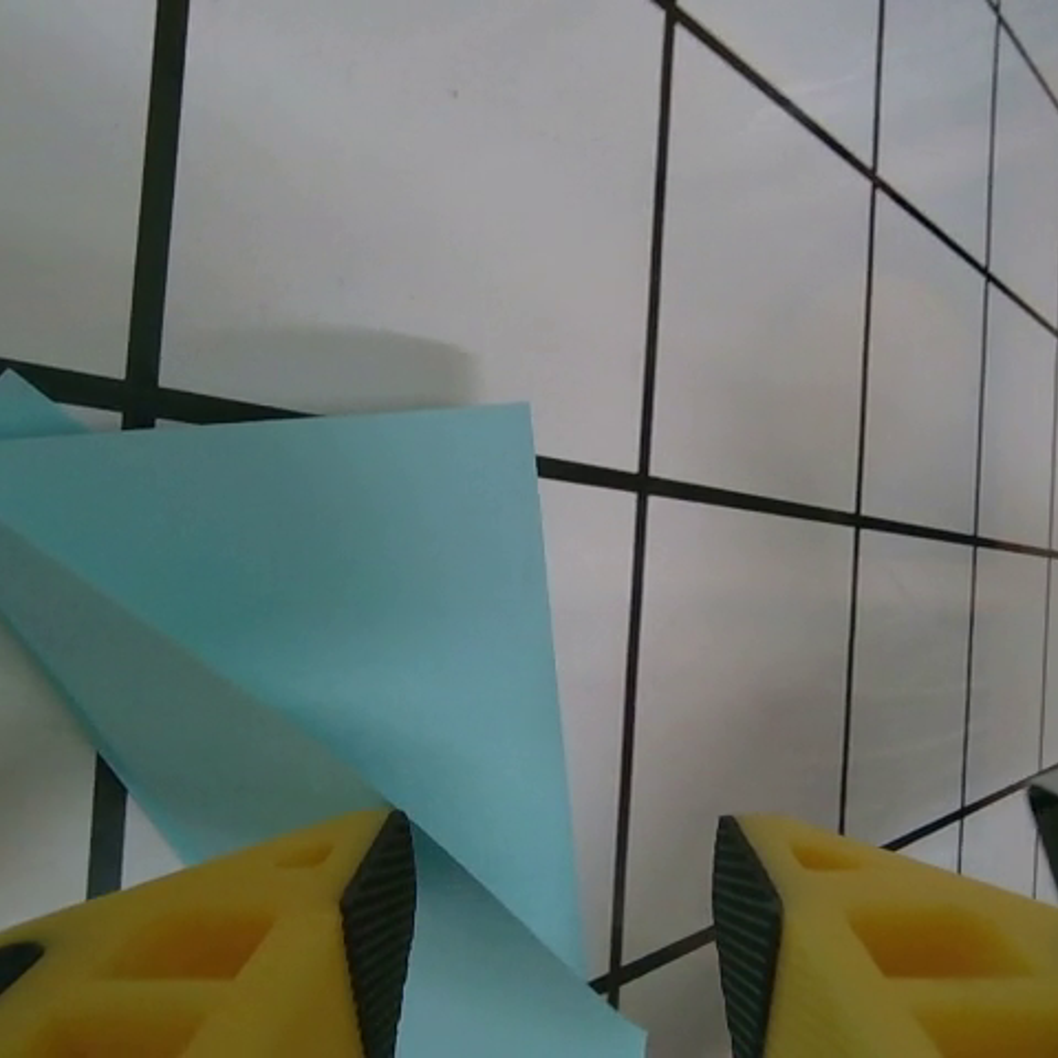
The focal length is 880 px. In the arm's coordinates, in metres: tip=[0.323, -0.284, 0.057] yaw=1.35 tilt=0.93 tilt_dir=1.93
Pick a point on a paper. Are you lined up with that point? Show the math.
Paper: at (292, 596)
Spot straight below the gripper: (340, 778)
Gap right in the image ≈ -0.005 m
Gap up in the image ≈ 0.026 m
Image right, in the arm's axes = (cos(yaw), sin(yaw)) = (cos(1.35), sin(1.35)) = (0.219, 0.976)
Image up, in the arm's axes = (-sin(yaw), cos(yaw)) = (-0.976, 0.219)
Move = gap right × image right + gap up × image up = -0.005 × (0.219, 0.976) + 0.026 × (-0.976, 0.219) = (-0.026, 0.001) m
New position = tip + move = (0.323, -0.284) + (-0.026, 0.001) = (0.297, -0.283) m
Distance to move = √((-0.026)² + 0.001²) = 0.026 m
Lined up (within 0.02 m)? 0.026 ≥ 0.02, so no
